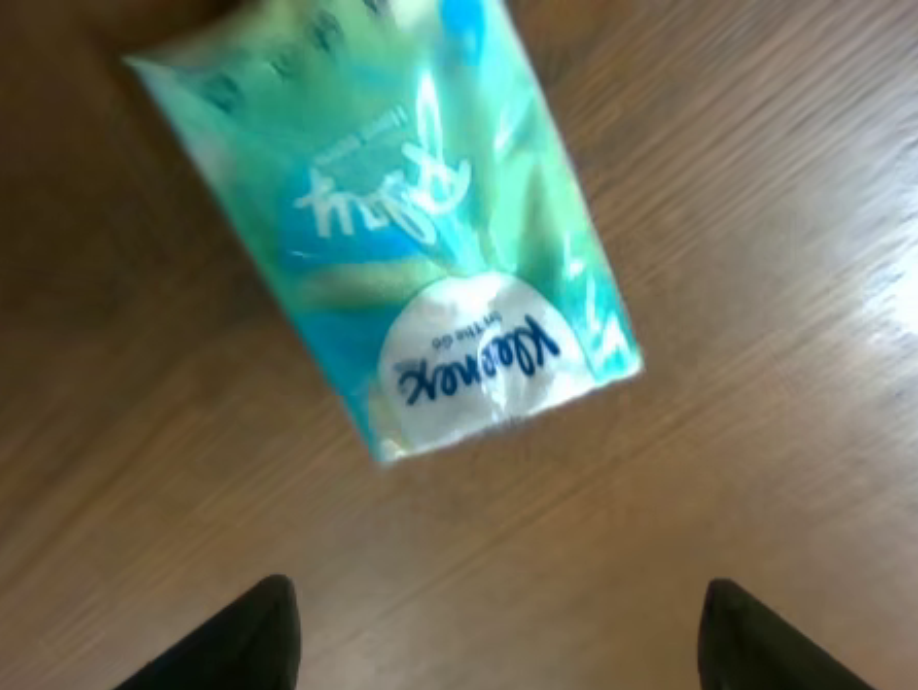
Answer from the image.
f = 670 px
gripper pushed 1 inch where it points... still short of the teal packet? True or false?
true
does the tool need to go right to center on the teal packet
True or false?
false
